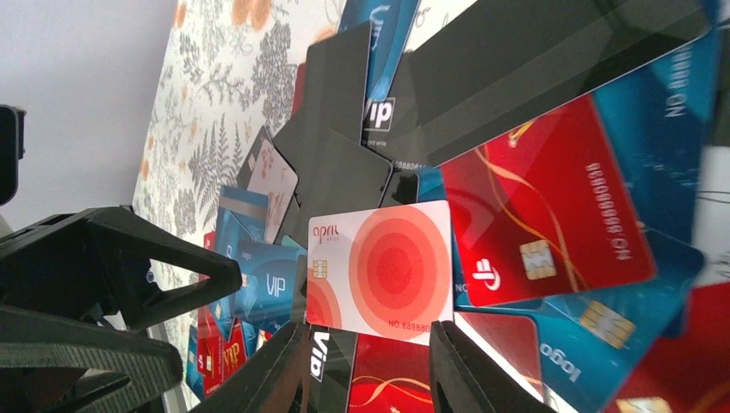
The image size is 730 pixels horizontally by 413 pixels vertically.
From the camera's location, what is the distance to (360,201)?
0.571ft

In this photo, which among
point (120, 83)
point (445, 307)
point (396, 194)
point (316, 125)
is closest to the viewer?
point (445, 307)

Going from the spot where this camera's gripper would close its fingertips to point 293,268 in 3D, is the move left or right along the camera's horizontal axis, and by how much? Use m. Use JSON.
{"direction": "left", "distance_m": 0.043}

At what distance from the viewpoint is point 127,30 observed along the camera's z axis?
456mm

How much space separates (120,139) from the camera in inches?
20.60

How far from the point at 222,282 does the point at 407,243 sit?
3.76 inches

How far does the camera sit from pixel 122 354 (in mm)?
121

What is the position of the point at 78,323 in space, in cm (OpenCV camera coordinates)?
(-9.6, 3.8, 12.2)

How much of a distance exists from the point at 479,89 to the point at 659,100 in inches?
2.14

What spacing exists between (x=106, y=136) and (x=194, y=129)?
9.84 inches

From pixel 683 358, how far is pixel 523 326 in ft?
0.126

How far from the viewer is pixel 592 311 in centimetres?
10.2

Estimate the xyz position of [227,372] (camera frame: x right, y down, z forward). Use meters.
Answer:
(-0.101, 0.118, 0.266)

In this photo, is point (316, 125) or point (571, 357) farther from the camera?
point (316, 125)

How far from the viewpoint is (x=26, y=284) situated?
0.150 meters

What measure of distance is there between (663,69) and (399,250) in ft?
0.333

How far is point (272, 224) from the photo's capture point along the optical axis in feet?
0.758

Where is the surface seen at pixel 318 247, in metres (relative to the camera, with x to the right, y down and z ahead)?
(-0.025, 0.019, 0.190)

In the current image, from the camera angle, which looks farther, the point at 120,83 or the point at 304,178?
the point at 120,83

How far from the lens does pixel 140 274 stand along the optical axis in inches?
7.75

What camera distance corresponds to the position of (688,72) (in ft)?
0.297

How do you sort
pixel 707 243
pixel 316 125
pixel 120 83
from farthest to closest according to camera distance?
pixel 120 83 > pixel 316 125 > pixel 707 243

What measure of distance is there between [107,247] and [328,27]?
164mm

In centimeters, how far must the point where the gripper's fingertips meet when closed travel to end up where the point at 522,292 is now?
5.2

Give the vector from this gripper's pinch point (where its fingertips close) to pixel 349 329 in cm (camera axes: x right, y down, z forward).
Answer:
(-1.0, 2.1, 7.5)

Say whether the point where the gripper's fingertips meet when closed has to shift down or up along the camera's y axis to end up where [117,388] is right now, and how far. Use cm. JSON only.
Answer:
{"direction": "down", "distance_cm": 2.8}
